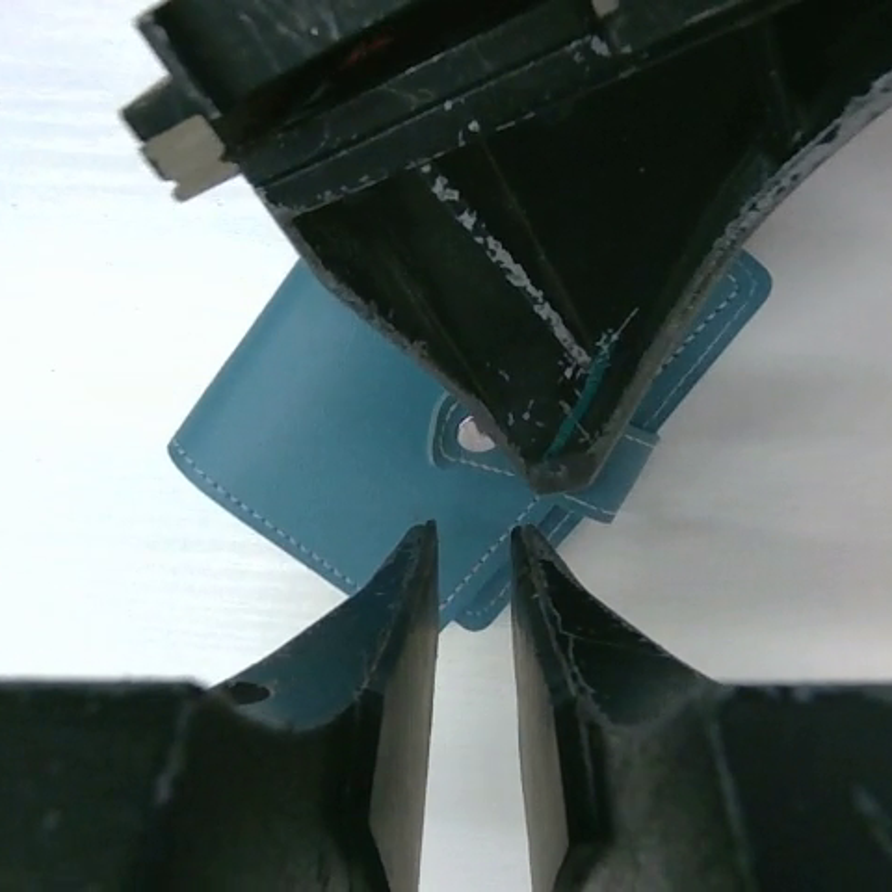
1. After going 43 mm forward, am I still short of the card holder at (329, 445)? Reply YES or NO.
NO
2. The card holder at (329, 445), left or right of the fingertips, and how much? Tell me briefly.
It's 30 mm left.
